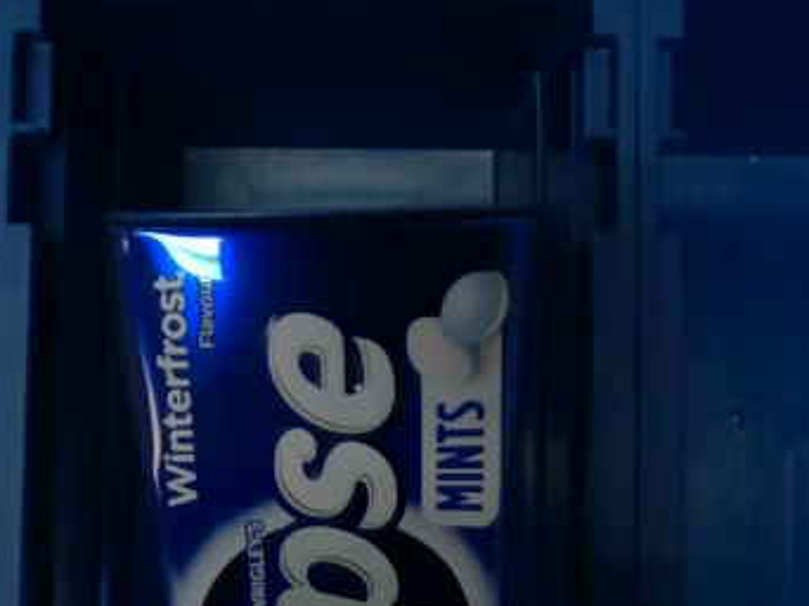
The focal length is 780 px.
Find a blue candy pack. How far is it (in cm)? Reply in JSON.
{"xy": [327, 327], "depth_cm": 6.9}
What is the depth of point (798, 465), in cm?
19.3
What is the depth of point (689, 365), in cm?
19.5
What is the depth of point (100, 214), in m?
0.15
